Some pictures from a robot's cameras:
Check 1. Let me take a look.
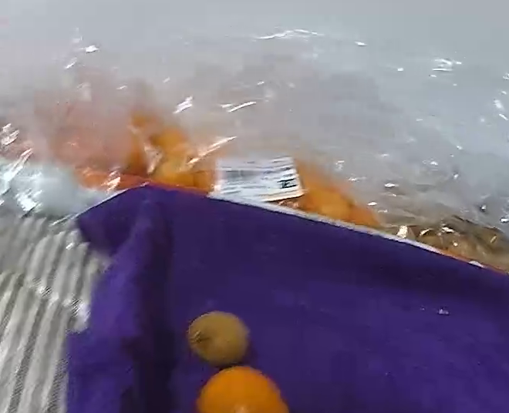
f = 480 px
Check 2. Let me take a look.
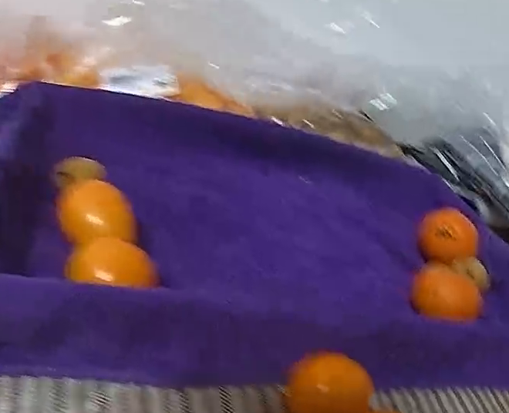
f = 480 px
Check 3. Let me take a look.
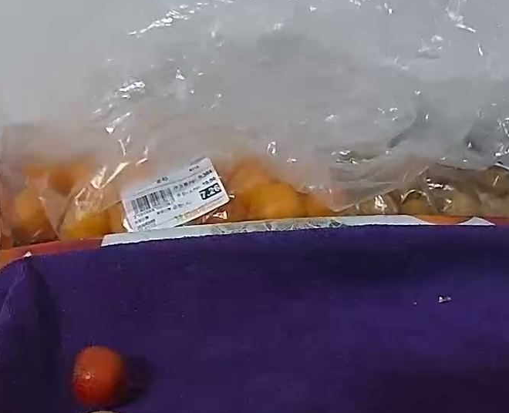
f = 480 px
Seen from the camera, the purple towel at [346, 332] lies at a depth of 20.1 cm.
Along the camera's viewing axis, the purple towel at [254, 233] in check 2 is 26.7 cm out.
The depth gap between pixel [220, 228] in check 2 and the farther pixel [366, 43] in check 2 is 17.7 cm.
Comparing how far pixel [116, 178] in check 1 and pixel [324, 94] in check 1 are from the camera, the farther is pixel [324, 94] in check 1.
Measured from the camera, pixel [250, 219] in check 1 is 26.9 cm away.
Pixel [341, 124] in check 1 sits 36.9 cm from the camera.
